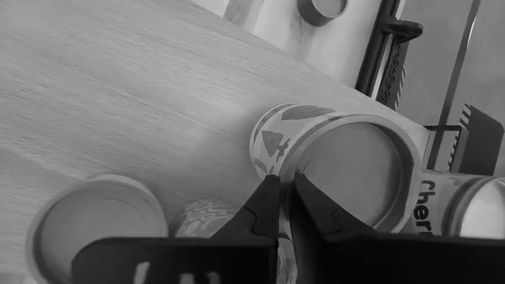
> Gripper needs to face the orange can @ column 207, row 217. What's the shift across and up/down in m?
0.038 meters left / 0.035 meters down
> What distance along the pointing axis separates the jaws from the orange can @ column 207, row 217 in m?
0.025 meters
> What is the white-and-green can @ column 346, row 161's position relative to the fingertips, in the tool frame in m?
0.030 meters right / 0.008 meters up / 0.008 meters forward
